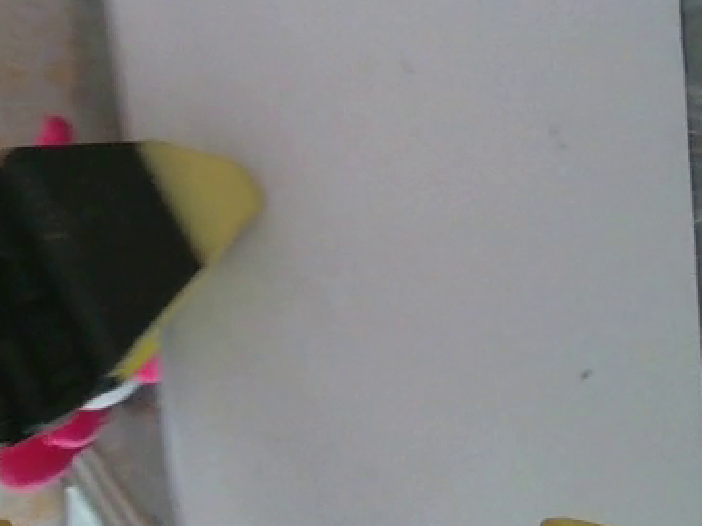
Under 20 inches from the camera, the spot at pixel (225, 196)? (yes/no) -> yes
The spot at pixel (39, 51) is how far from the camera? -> From the viewpoint of this photo, the spot at pixel (39, 51) is 17.7 inches away.
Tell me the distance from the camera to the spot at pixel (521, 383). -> The distance between the lens and the spot at pixel (521, 383) is 8.0 inches.
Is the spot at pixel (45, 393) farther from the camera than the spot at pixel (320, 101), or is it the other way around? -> Ranking the spot at pixel (45, 393) and the spot at pixel (320, 101) by depth, the farther comes out as the spot at pixel (320, 101).
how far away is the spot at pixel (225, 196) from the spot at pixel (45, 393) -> Measured point to point, the spot at pixel (45, 393) and the spot at pixel (225, 196) are 2.9 inches apart.
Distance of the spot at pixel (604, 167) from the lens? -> The camera depth at the spot at pixel (604, 167) is 6.9 inches.
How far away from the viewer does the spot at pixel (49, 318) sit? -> In camera coordinates, the spot at pixel (49, 318) has a depth of 7.2 inches.
